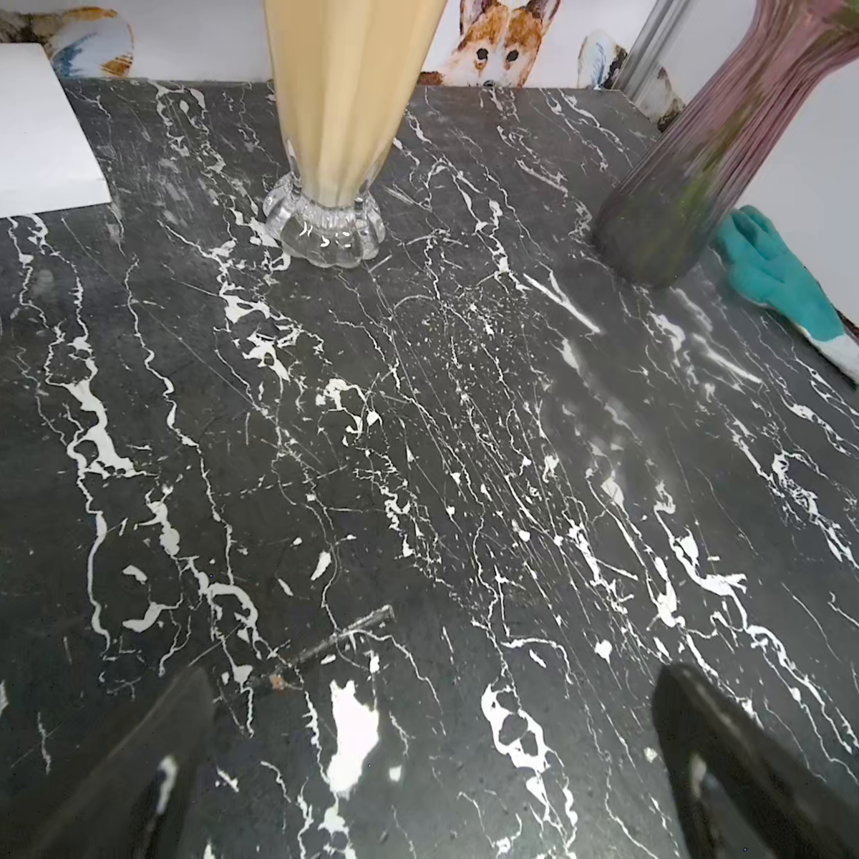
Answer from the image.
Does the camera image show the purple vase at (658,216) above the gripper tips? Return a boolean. true
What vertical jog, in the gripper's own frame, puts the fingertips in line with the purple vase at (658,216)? 47 millimetres up
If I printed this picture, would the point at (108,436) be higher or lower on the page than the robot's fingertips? higher
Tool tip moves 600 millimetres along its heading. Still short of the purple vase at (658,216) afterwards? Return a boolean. false
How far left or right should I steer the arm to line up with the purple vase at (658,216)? 192 millimetres to the right
